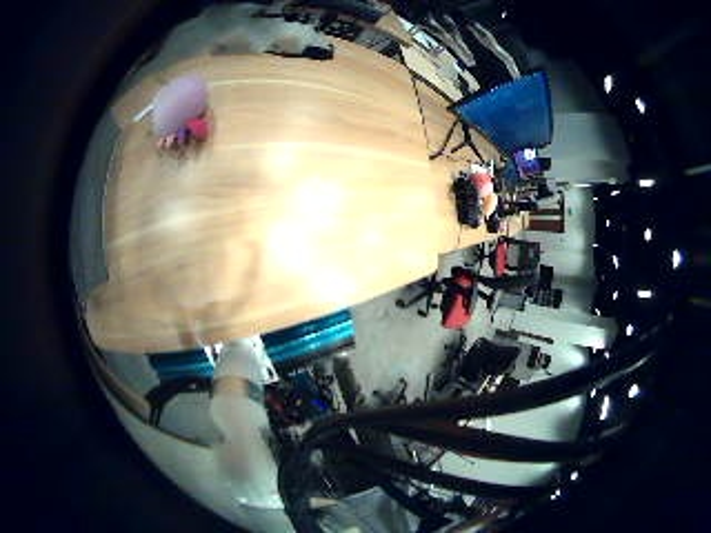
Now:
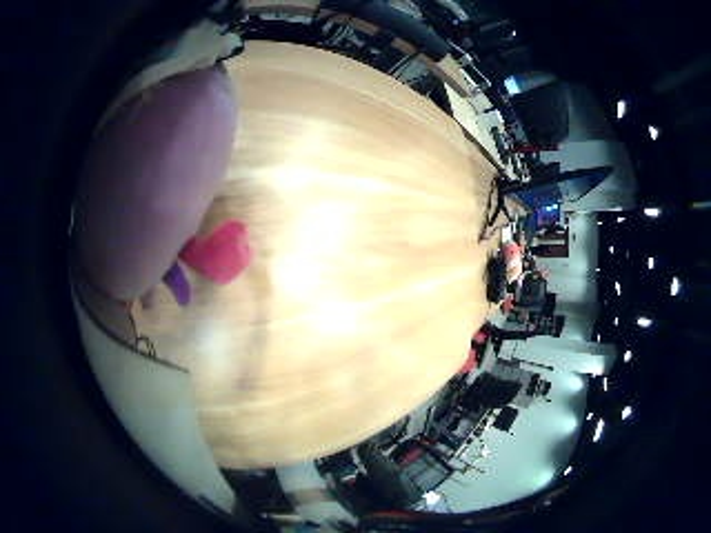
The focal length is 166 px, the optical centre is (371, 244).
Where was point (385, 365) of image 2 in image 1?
[322, 206]
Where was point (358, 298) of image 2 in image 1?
[297, 139]
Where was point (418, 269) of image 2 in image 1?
[352, 136]
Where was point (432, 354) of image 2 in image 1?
[380, 224]
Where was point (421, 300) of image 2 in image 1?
[357, 161]
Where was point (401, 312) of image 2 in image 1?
[335, 161]
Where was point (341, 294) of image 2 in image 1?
[284, 133]
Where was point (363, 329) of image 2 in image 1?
[299, 162]
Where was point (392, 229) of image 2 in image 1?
[326, 106]
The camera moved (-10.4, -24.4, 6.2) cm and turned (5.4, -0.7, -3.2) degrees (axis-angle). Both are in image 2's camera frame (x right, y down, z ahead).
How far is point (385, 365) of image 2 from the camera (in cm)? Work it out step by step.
Match in image 1: (322, 206)
Lens distortion: too large to triangulate
Depth by eye ≈ 23.7 cm
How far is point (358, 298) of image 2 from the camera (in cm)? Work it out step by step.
Match in image 1: (297, 139)
Lens distortion: too large to triangulate
Depth by eye ≈ 21.2 cm
